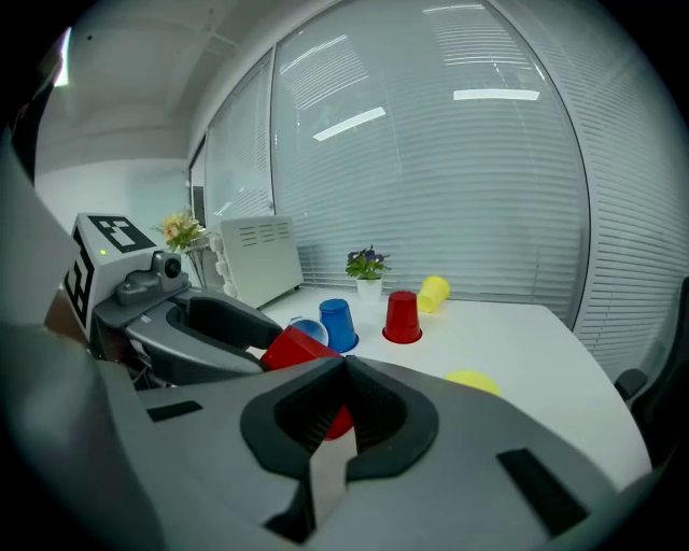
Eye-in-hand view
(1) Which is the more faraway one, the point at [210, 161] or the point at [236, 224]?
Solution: the point at [210, 161]
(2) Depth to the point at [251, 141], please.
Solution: 66.7 cm
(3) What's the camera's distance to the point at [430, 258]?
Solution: 41.6 cm
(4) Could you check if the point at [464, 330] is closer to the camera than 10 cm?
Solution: no
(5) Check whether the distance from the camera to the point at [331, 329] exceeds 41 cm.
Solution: no
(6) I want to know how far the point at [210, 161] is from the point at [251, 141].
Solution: 75.9 cm
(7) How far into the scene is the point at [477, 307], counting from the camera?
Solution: 32.4 cm
